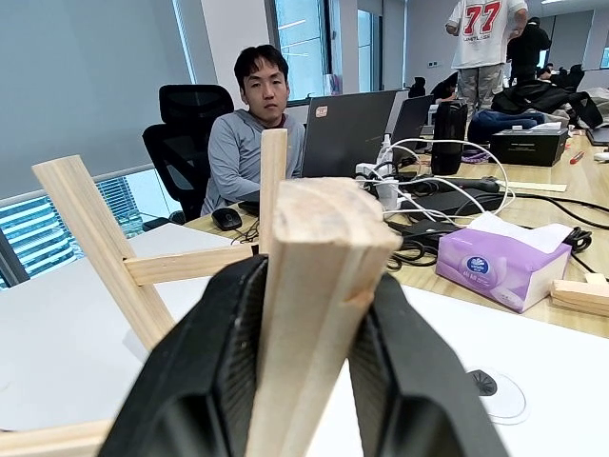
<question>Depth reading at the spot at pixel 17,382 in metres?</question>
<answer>0.305 m</answer>
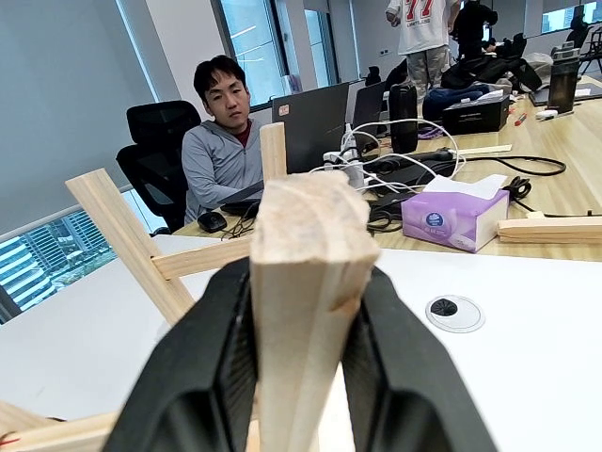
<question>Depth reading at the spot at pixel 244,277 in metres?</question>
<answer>0.074 m</answer>
